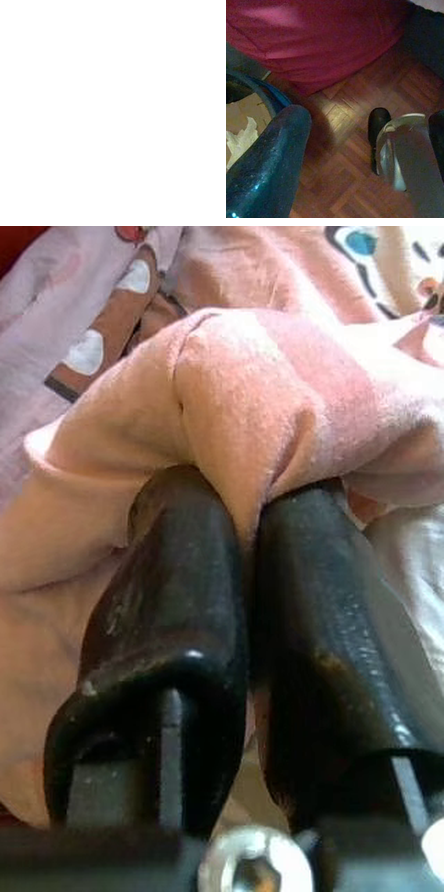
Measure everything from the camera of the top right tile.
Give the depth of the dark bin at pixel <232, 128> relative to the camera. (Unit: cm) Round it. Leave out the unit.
50

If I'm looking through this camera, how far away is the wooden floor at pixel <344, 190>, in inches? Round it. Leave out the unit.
24

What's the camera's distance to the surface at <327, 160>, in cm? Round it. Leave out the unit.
61

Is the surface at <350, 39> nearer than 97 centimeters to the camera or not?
yes

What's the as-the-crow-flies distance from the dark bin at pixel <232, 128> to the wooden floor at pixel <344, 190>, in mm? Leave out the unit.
346

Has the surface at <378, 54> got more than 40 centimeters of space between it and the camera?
yes

